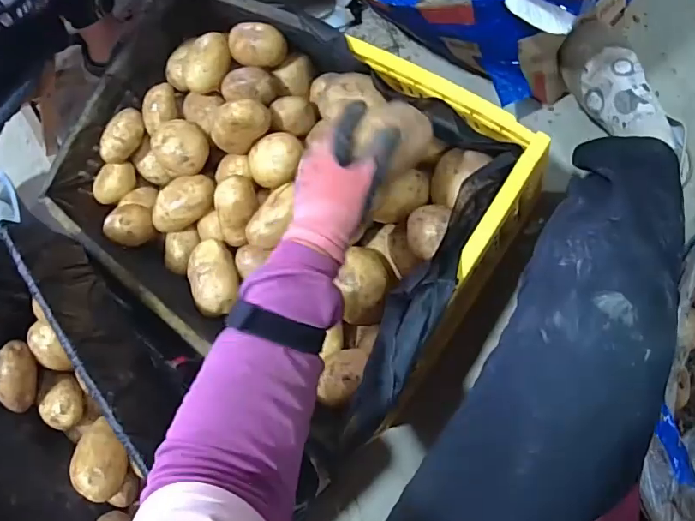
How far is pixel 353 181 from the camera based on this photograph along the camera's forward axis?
1.473 ft

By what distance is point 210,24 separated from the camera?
0.769 m

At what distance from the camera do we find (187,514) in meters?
0.273

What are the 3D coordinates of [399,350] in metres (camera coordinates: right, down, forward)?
(0.049, 0.085, 0.497)

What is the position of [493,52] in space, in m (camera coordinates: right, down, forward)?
(0.179, -0.264, 0.608)

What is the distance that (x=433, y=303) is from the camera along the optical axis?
489 millimetres

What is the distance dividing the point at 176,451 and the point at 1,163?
1.073 meters

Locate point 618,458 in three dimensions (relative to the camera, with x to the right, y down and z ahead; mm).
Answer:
(180, 129, 299)

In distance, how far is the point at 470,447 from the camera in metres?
0.354

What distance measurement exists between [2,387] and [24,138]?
0.685 meters

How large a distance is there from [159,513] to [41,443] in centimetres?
56.0

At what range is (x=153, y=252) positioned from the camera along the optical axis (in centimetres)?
73.1

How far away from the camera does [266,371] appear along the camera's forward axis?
379 millimetres

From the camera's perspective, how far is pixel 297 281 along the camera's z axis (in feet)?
1.359

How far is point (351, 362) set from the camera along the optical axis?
1.909 feet
